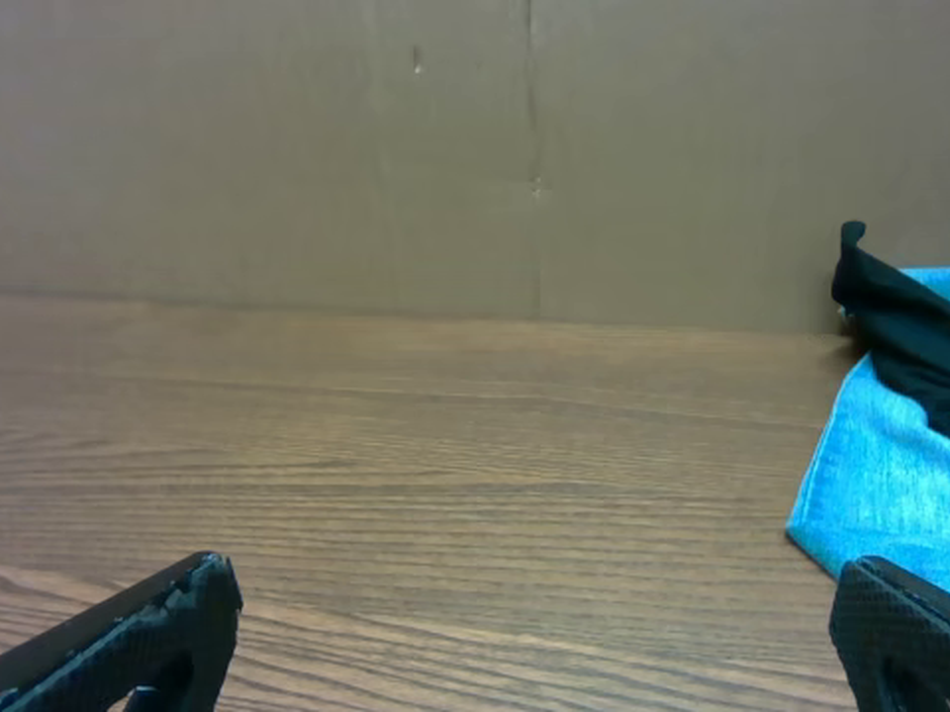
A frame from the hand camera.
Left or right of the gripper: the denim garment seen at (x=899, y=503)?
Right.
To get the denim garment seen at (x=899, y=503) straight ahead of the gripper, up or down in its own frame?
Down.
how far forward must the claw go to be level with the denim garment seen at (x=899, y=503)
~23.0 cm.
